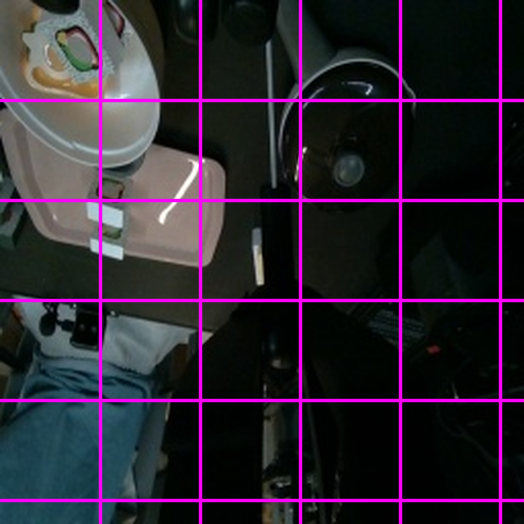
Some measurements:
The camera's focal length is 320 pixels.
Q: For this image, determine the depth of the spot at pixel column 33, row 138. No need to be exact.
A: About 32 cm from the camera.
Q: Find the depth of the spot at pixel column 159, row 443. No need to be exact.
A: That's 105 cm.
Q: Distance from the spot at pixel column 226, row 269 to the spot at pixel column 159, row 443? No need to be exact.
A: About 78 cm, straight-line.
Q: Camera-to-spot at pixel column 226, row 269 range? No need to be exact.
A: Roughly 46 cm.
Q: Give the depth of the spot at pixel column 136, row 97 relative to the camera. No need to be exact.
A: Approximately 27 cm.
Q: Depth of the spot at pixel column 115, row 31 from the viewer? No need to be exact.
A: 23 cm, roughly.
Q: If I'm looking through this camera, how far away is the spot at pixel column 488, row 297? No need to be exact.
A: It's 36 cm away.
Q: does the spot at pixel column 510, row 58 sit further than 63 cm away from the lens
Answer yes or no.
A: No
